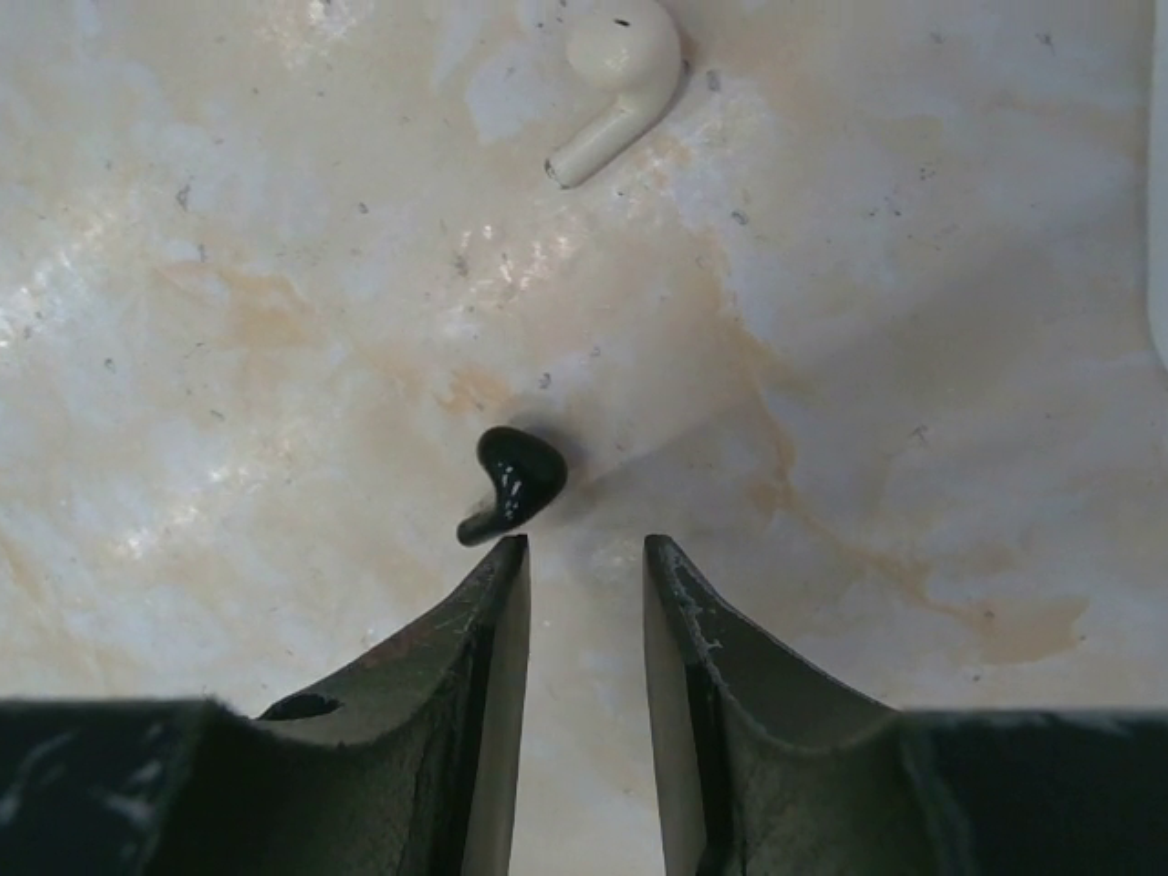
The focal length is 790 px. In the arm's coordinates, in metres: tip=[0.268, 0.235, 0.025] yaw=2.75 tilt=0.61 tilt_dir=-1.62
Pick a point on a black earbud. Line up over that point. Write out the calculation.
Black earbud: pixel (519, 457)
Where the gripper would land: (601, 527)
Offset right in the image: about -0.014 m
Offset up in the image: about 0.016 m
Image right, in the arm's axes = (cos(yaw), sin(yaw)) = (cos(2.75), sin(2.75)) = (-0.924, 0.382)
Image up, in the arm's axes = (-sin(yaw), cos(yaw)) = (-0.382, -0.924)
Move = offset right * image right + offset up * image up = -0.014 * (-0.924, 0.382) + 0.016 * (-0.382, -0.924) = (0.007, -0.020) m
Target = tip + move = (0.268, 0.235) + (0.007, -0.020) = (0.275, 0.215) m
Length of the move = sqrt(0.007^2 + (-0.020)^2) = 0.021 m
Lined up before moving (within 0.02 m)? 0.021 >= 0.02, so no
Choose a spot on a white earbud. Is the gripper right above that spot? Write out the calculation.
White earbud: pixel (626, 50)
Where the gripper would land: (601, 527)
Offset right in the image: about 0.007 m
Offset up in the image: about 0.085 m
Image right, in the arm's axes = (cos(yaw), sin(yaw)) = (cos(2.75), sin(2.75)) = (-0.924, 0.382)
Image up, in the arm's axes = (-sin(yaw), cos(yaw)) = (-0.382, -0.924)
Move = offset right * image right + offset up * image up = 0.007 * (-0.924, 0.382) + 0.085 * (-0.382, -0.924) = (-0.039, -0.076) m
Target = tip + move = (0.268, 0.235) + (-0.039, -0.076) = (0.229, 0.159) m
Length of the move = sqrt((-0.039)^2 + (-0.076)^2) = 0.085 m
Lined up (within 0.02 m)? 0.085 >= 0.02, so no
